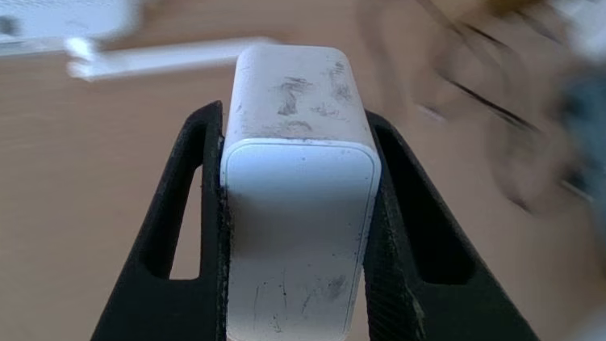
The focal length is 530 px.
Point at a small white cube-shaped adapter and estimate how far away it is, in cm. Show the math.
Position in the image: (301, 166)
Opposite edges: (226, 193), (374, 200)
Size in pixels = sqrt((374 - 226)^2 + (200 - 193)^2) = 148 px
Real size: about 2.8 cm
Depth = focal length * real size / size in pixels = 530 * 2.8 / 148 = 10.0 cm
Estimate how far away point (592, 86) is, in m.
0.77
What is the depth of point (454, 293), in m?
0.08
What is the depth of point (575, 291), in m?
0.69
